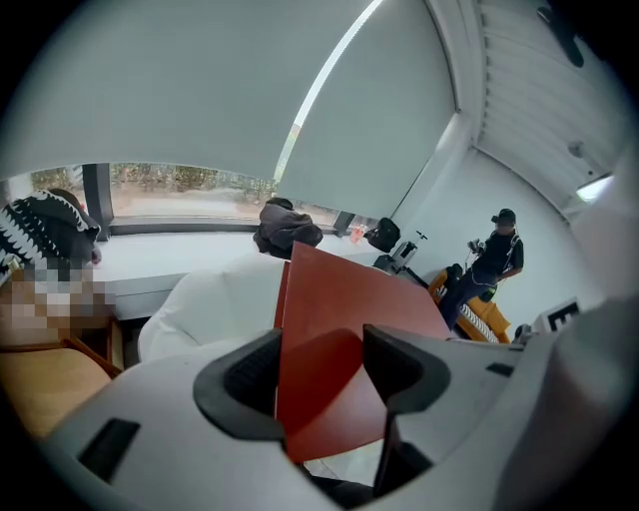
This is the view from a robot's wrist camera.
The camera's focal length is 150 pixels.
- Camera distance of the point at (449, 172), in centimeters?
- The point at (449, 172) sits about 161.4 cm away.
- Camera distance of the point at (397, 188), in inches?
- Close to 59.3 in.
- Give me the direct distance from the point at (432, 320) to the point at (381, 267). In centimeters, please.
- Roughly 202.7 cm.
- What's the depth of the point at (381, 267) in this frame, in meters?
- The point at (381, 267) sits about 2.033 m away.
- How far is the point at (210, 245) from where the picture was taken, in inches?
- 26.1 in or so.
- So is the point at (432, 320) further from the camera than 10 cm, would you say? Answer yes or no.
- Yes.
